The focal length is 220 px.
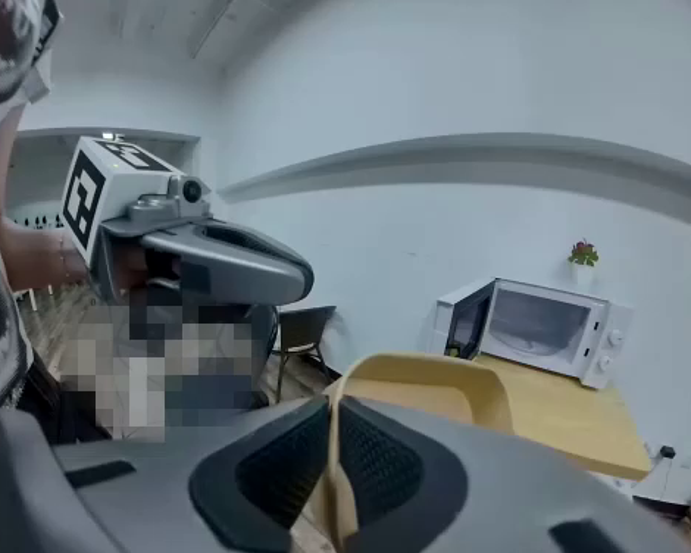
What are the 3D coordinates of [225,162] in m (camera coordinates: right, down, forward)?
(-1.296, -1.268, 2.109)

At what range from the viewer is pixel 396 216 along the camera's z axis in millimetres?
1142

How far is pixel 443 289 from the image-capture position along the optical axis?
1.02 meters

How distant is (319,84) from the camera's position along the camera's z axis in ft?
3.81

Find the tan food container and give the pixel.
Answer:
(427,384)

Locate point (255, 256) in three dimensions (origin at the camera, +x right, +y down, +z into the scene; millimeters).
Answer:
(-59, -13, 139)

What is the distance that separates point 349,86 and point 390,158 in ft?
1.58

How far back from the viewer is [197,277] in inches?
5.14

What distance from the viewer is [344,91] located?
1054 millimetres

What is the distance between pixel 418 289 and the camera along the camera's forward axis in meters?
1.11

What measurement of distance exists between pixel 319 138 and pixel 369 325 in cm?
116.7

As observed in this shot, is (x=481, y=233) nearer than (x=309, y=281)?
No

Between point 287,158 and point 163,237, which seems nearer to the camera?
point 163,237

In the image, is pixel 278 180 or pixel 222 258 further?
pixel 278 180

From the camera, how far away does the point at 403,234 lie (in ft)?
3.70

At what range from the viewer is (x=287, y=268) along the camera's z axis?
0.462 feet

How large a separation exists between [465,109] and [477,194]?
35.4 cm

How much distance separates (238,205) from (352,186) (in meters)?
1.61

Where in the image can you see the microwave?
[540, 328]
